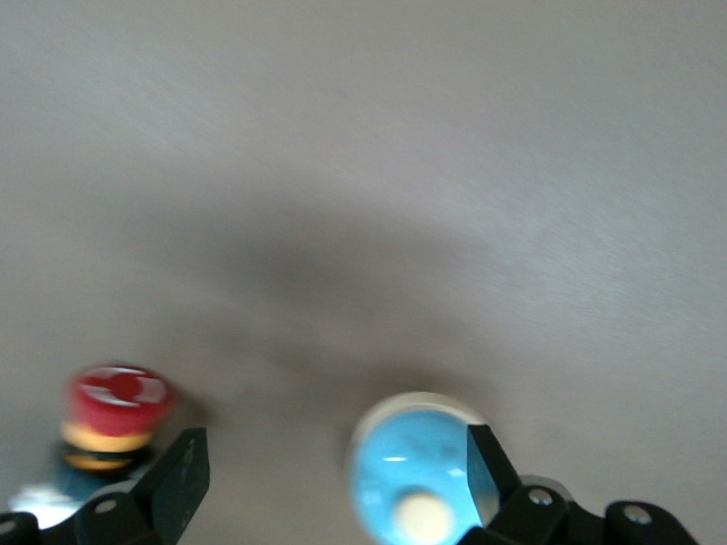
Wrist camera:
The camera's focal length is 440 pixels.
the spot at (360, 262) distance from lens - 190 mm
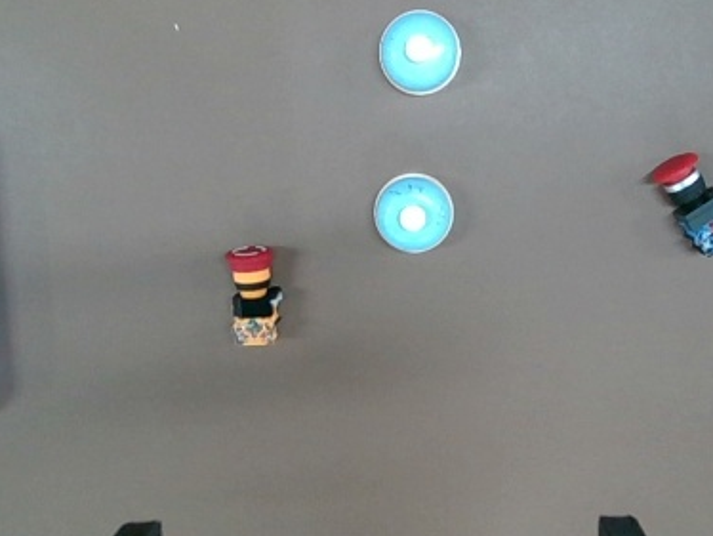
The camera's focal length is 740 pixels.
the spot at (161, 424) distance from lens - 662 mm
